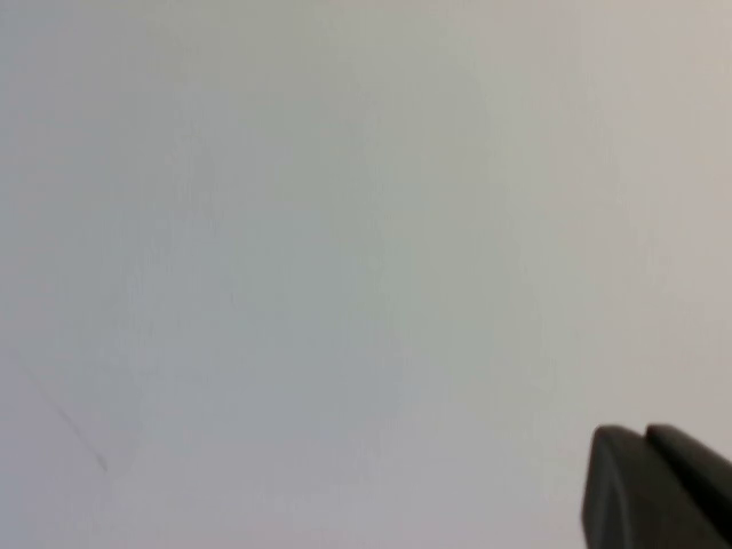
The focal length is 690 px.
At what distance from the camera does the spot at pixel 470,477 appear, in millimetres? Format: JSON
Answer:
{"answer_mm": 577}
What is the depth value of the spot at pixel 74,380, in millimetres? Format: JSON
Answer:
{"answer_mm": 562}
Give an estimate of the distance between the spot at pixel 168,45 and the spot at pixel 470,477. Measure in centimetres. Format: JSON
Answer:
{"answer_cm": 42.1}
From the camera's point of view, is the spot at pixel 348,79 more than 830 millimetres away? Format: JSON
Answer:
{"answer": false}
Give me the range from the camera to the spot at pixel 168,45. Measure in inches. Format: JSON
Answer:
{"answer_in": 21.3}
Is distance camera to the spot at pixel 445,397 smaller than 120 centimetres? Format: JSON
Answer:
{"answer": true}
